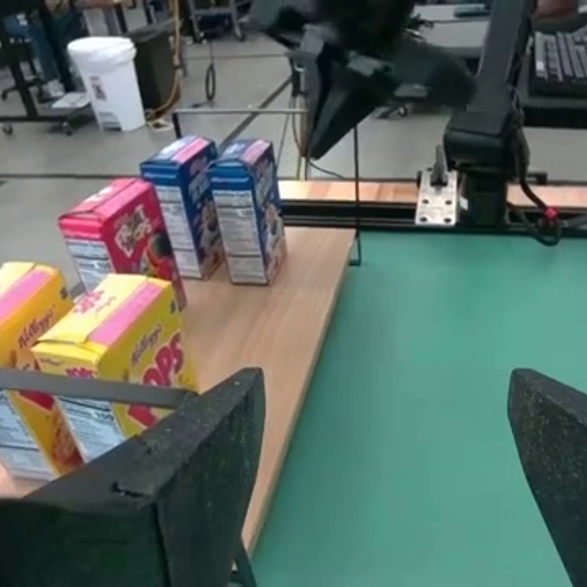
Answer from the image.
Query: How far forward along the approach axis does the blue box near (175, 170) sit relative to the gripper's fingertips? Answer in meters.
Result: 0.382
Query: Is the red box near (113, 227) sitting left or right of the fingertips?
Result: left
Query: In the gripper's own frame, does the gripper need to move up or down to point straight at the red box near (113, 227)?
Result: down
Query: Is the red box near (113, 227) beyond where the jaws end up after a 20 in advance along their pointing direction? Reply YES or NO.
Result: NO
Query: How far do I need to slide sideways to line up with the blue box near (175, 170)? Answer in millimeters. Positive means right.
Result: -158
